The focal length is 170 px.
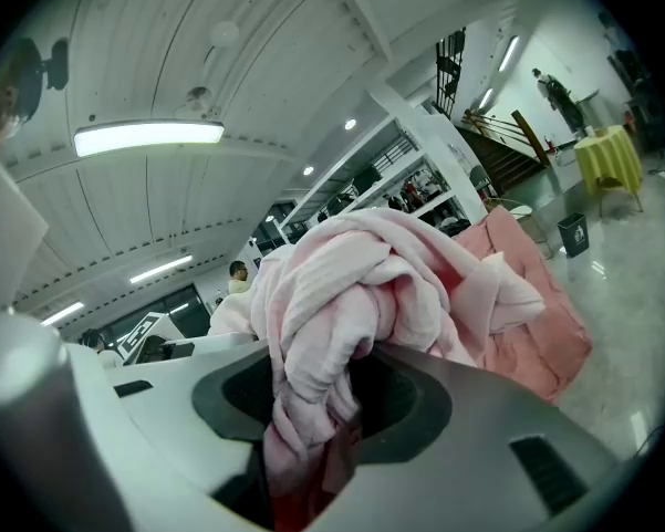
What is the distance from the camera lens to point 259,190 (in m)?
2.660

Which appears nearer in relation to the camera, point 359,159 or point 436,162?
point 436,162

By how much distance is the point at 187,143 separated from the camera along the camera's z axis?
37.61 inches

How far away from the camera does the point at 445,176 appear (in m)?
1.308

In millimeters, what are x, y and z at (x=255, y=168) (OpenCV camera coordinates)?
(-1128, -1423, 2075)

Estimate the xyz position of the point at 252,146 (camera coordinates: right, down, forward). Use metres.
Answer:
(-0.940, -1.420, 1.590)

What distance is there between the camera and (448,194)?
3.751 ft

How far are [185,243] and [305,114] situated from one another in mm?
2781

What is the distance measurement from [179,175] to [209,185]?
48.0 centimetres

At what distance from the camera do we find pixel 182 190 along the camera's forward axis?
1.502m

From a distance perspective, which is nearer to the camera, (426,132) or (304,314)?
(304,314)

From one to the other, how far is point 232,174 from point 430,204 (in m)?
2.403

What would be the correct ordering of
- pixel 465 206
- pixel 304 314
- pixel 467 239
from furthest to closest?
pixel 465 206 > pixel 467 239 > pixel 304 314

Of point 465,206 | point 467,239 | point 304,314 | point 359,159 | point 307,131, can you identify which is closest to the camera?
point 304,314

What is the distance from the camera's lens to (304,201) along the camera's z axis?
1.828 m

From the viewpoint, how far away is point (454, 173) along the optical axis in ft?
4.172

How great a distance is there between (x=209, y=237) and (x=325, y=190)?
2369 millimetres

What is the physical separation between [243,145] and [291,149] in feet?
2.811

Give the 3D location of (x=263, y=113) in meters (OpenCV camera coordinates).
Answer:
(-0.731, -1.652, 1.317)

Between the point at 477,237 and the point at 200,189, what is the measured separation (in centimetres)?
280.4

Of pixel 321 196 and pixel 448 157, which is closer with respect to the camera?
pixel 448 157

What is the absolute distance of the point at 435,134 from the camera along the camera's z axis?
1228mm

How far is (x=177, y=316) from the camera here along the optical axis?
292.5cm
